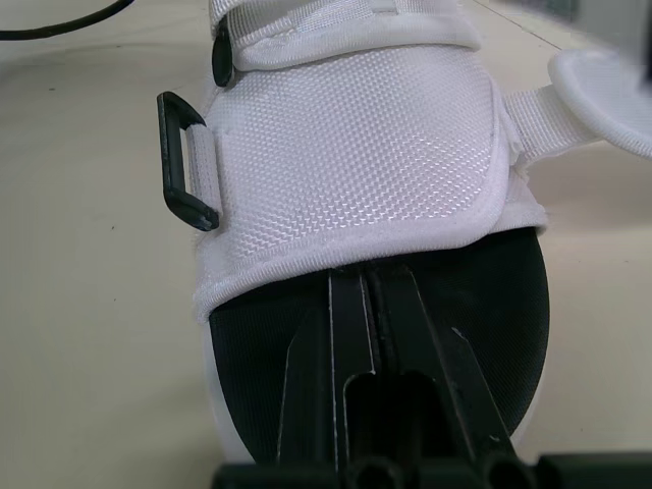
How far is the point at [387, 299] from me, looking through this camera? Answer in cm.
Close to 7.6 cm.
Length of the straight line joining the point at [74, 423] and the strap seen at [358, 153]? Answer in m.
That's roughly 0.093 m.
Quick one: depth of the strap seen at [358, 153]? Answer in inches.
Maybe 3.7 in.
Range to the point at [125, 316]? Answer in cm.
Around 11.2 cm.
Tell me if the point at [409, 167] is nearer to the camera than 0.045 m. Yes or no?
no
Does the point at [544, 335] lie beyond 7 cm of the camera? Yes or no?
yes
